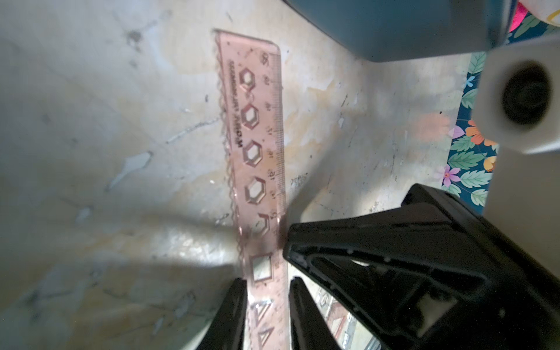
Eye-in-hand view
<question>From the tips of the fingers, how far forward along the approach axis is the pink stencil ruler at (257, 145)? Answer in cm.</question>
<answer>2.4cm</answer>
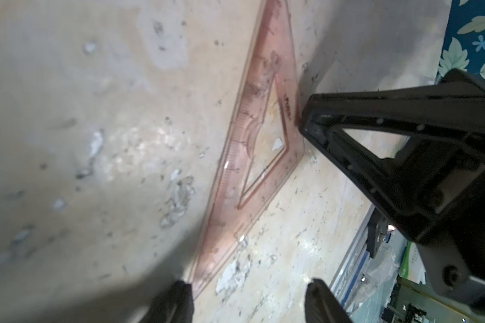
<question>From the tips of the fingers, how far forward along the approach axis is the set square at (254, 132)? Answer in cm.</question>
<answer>2.6cm</answer>
